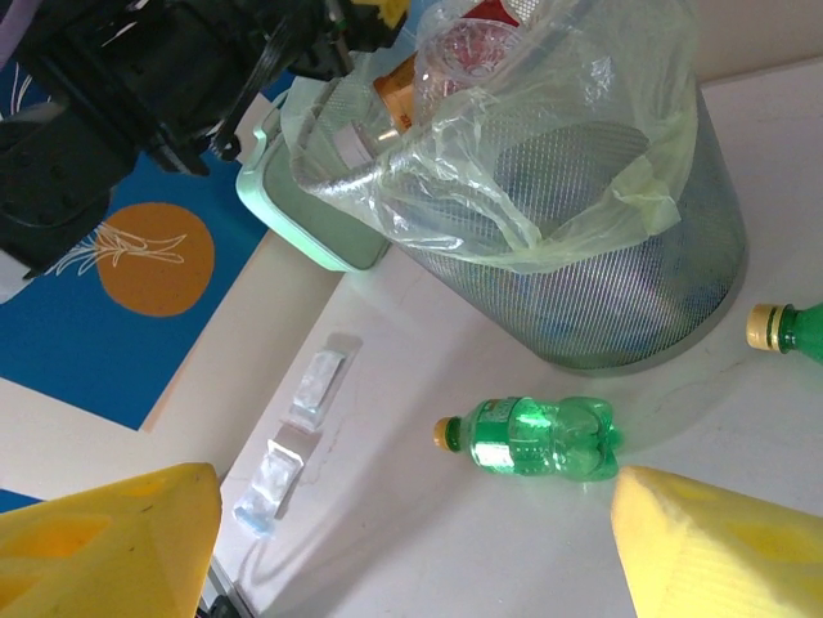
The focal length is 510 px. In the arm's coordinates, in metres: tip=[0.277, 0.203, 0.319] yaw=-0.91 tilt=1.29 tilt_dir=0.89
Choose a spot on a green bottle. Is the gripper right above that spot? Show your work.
Green bottle: pixel (524, 437)
Spot straight below the gripper: below the image
Gap right in the image ≈ -0.097 m
Gap up in the image ≈ 0.152 m
Image right, in the arm's axes = (cos(yaw), sin(yaw)) = (cos(-0.91), sin(-0.91)) = (0.614, -0.790)
Image up, in the arm's axes = (-sin(yaw), cos(yaw)) = (0.790, 0.614)
Move = gap right * image right + gap up * image up = -0.097 * (0.614, -0.790) + 0.152 * (0.790, 0.614) = (0.061, 0.170) m
Goal = tip + move = (0.277, 0.203) + (0.061, 0.170) = (0.338, 0.373) m
Distance to move = sqrt(0.061^2 + 0.170^2) = 0.181 m
Lined up (within 0.02 m)? 0.181 >= 0.02, so no
